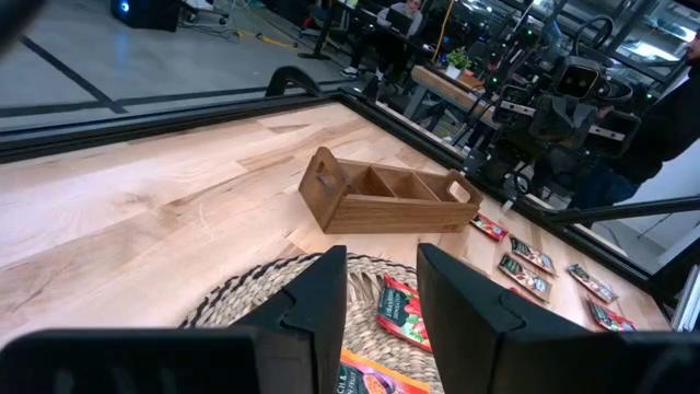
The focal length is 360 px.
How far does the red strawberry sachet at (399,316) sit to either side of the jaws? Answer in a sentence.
The lateral offset of the red strawberry sachet at (399,316) from the gripper fingertips is 30 mm right.
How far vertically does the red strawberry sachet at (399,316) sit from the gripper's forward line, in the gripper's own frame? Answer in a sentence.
In the gripper's frame, the red strawberry sachet at (399,316) sits relative to its pointing line, up or down, at 144 mm down.
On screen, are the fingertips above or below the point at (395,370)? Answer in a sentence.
In the camera image, the fingertips are above the point at (395,370).
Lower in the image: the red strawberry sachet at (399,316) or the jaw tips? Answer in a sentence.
The red strawberry sachet at (399,316) is lower in the image.
